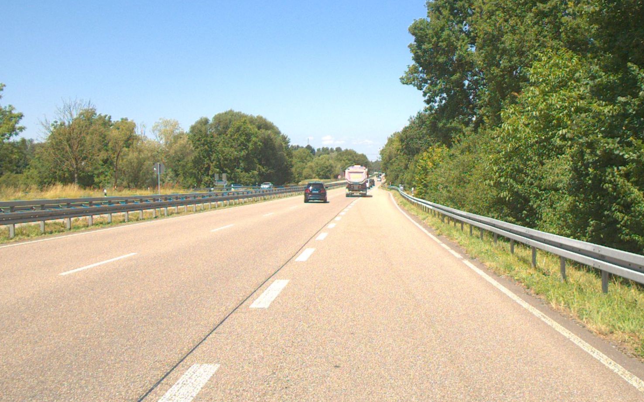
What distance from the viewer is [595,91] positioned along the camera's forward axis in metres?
13.0

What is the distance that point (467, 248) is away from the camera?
1673 cm

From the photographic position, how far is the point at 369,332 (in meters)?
7.66

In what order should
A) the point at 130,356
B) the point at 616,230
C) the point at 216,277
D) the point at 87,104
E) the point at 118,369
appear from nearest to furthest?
the point at 118,369
the point at 130,356
the point at 216,277
the point at 616,230
the point at 87,104

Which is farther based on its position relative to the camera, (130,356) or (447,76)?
(447,76)

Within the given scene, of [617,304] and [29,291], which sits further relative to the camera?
[29,291]

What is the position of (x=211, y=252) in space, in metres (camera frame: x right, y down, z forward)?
(-2.62, 1.15, 16.95)

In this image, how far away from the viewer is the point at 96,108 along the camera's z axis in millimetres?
72177

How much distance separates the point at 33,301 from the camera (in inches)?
383

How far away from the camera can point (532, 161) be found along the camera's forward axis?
737 inches

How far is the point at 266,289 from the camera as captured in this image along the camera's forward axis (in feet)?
35.5

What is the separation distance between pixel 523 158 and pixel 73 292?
541 inches

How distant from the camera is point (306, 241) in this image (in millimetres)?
20246

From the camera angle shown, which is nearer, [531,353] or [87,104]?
[531,353]

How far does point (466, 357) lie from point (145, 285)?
6239 millimetres

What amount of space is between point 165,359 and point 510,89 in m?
20.3

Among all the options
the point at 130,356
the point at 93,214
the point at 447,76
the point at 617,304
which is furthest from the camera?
the point at 447,76

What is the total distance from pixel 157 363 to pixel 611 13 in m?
8.98

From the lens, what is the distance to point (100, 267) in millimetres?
13807

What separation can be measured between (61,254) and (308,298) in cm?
848

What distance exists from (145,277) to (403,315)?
547cm

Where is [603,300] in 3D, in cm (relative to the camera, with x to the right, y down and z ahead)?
(338, 114, 833)

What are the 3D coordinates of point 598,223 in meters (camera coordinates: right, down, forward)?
(5.30, 0.42, 13.27)
